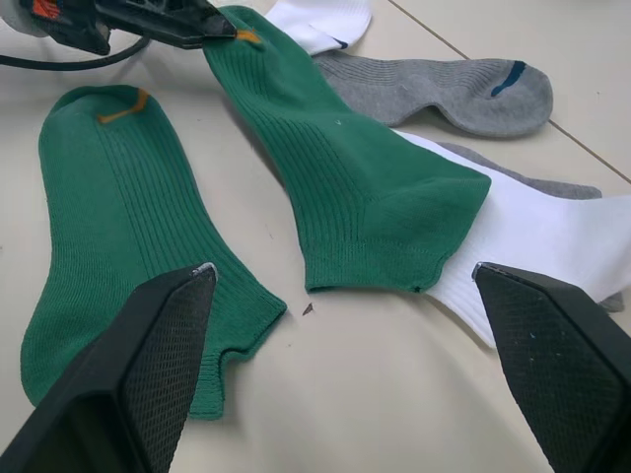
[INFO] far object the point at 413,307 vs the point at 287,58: The point at 287,58.
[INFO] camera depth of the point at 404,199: 20.0 centimetres.
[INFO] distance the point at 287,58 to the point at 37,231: 18.0 centimetres.
